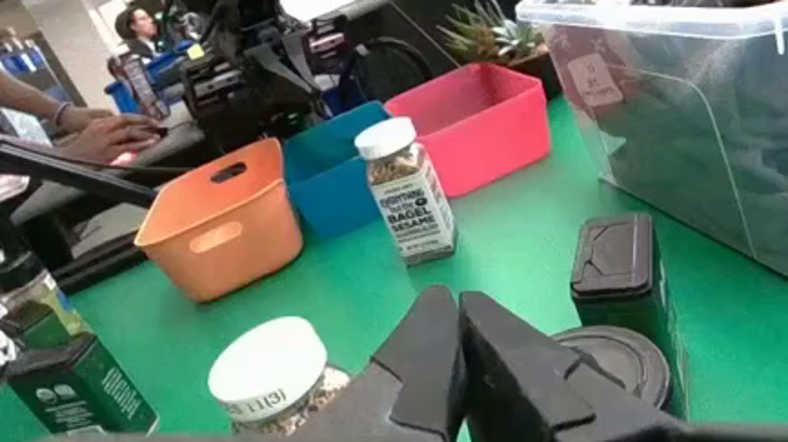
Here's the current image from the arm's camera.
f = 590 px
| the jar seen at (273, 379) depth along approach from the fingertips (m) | 0.08 |
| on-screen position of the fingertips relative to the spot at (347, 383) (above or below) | above |
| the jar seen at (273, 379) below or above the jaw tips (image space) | below |
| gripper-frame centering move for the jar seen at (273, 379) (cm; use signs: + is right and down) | -6, 8 |
